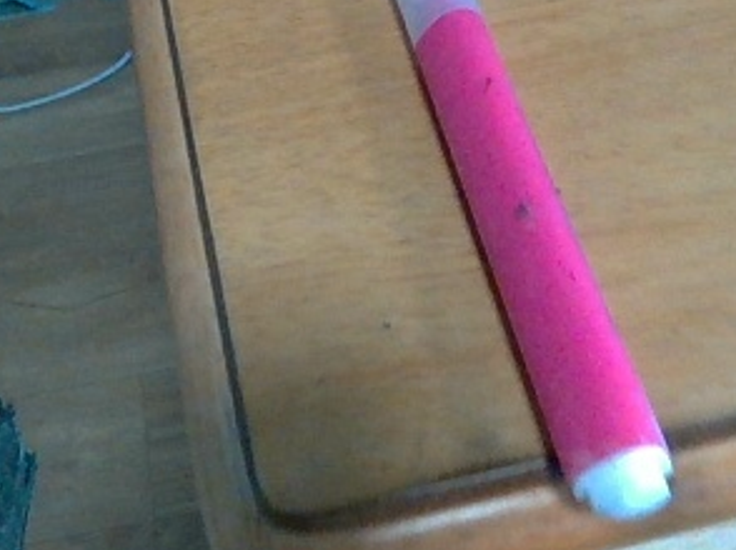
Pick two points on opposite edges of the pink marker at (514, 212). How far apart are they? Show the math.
True size ≈ 1.5 cm
Edges: (476, 228), (557, 195)
Apparent size = sqrt((557 - 476)^2 + (228 - 195)^2) = 87 px
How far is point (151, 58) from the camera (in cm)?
22.4
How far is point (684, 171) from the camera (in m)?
0.191
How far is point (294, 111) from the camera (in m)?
0.207
